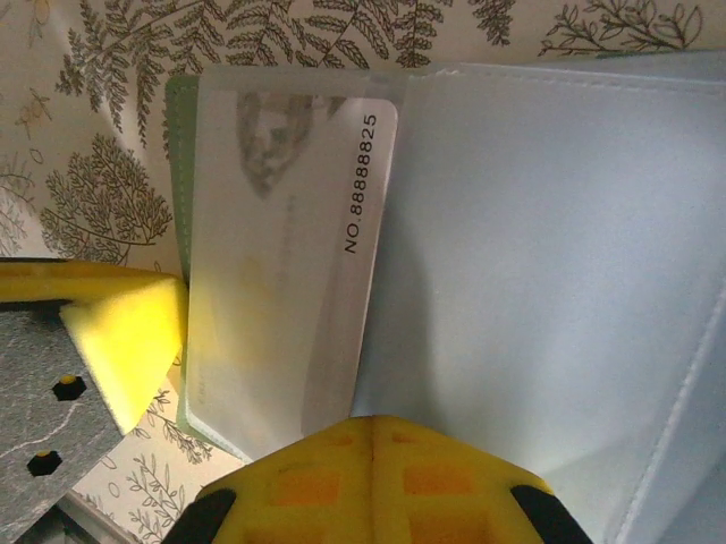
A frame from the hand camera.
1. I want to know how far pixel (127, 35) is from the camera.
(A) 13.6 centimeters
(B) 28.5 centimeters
(A) 13.6 centimeters
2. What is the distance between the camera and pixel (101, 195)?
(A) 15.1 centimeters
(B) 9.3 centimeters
(A) 15.1 centimeters
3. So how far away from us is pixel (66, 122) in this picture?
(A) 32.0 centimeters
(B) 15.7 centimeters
(B) 15.7 centimeters
